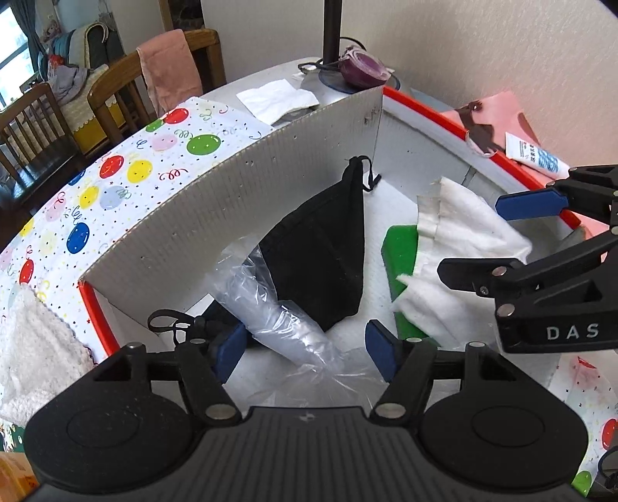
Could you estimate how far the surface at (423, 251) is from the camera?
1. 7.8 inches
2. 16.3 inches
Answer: 1
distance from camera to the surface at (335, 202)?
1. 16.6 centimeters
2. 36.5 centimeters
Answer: 1
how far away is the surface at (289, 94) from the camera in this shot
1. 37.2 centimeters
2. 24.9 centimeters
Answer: 1
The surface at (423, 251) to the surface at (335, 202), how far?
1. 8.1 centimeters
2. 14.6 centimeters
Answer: 1
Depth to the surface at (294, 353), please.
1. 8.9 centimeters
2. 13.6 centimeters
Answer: 2
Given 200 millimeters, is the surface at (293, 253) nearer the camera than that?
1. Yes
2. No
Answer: 1
